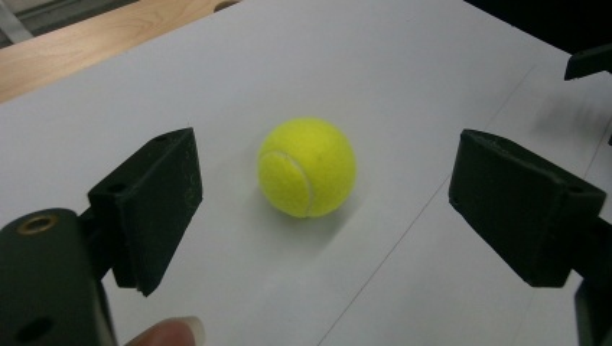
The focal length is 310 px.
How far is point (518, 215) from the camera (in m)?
0.076
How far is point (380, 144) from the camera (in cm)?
27.4
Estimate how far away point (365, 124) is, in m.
0.286
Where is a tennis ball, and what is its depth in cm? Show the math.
Position in the image: (306, 165)
Endpoints: (307, 118), (307, 216)
Size in the image = 216 - 118 = 98 px
Real size ≈ 6.2 cm
Depth = focal length × real size / size in the image = 310 × 6.2 / 98 = 19.6 cm
